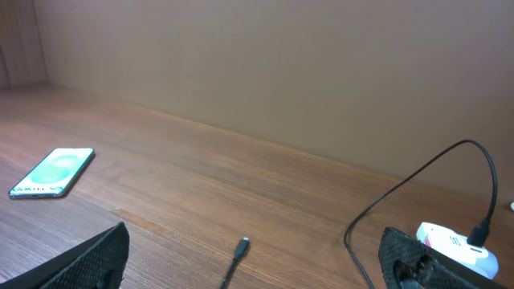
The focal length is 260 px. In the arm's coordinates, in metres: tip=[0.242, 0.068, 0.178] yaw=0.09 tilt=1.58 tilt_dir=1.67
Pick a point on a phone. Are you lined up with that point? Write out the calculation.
Phone: at (46, 183)
Going straight down, the gripper lands: below the picture
Offset right in the picture ~ -0.294 m
Offset up in the picture ~ 0.255 m
Picture right, in the arm's axes = (cos(yaw), sin(yaw)) = (cos(0.09), sin(0.09)) = (0.996, 0.090)
Picture up, in the arm's axes = (-sin(yaw), cos(yaw)) = (-0.090, 0.996)
Move = offset right * picture right + offset up * picture up = -0.294 * (0.996, 0.090) + 0.255 * (-0.090, 0.996) = (-0.316, 0.228) m
Goal = tip + move = (0.242, 0.068) + (-0.316, 0.228) = (-0.074, 0.296) m
Length of the move = sqrt((-0.316)**2 + 0.228**2) = 0.390 m
Lined up (within 0.02 m)? 0.390 >= 0.02, so no
